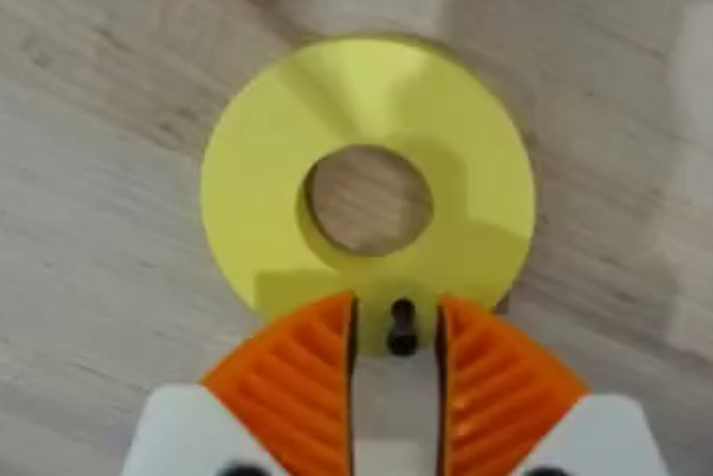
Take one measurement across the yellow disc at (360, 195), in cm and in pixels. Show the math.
Physical size: about 8.9 cm
Edges: (221, 270), (507, 118)
Size in the image = sqrt((507 - 221)^2 + (270 - 118)^2) = 324 px
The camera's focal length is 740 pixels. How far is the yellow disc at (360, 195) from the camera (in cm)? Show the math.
Distance = focal length * physical size / size in the image = 740 * 8.9 / 324 = 20.3 cm
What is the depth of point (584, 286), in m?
0.221
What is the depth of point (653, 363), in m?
0.230
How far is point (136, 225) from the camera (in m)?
0.224
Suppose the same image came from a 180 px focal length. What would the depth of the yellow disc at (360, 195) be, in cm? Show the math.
Distance = focal length * physical size / size in the image = 180 * 8.9 / 324 = 4.9 cm
